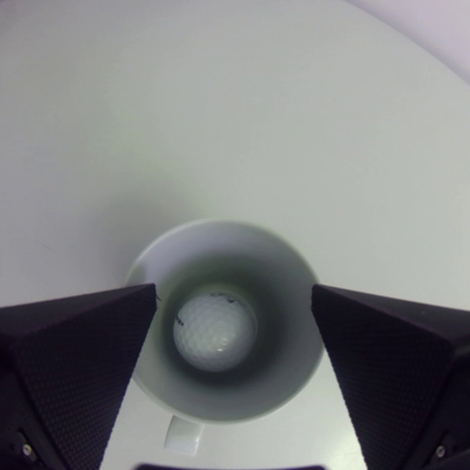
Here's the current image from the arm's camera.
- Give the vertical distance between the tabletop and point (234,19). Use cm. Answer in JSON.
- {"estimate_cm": 0.0}
